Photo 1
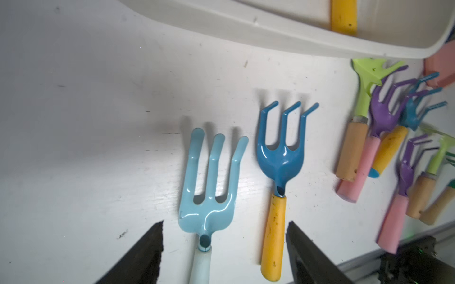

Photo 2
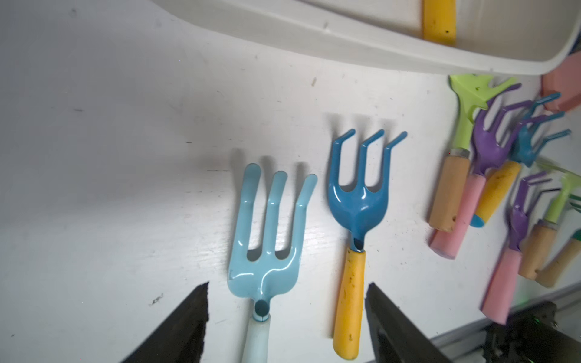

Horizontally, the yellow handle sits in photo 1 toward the right.
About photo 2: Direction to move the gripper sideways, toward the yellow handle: right.
